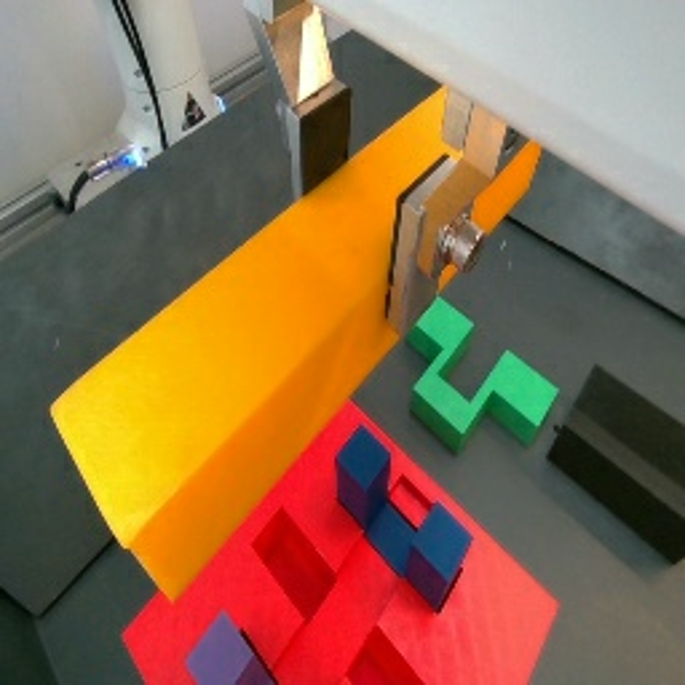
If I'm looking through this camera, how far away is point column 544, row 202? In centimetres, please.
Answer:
57.6 centimetres
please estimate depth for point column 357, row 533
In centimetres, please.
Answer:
33.8 centimetres
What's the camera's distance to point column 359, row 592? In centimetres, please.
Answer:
32.6 centimetres
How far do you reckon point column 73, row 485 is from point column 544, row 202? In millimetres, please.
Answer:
615 millimetres
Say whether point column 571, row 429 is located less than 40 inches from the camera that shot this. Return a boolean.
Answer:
true
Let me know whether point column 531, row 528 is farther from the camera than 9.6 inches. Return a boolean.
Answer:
true
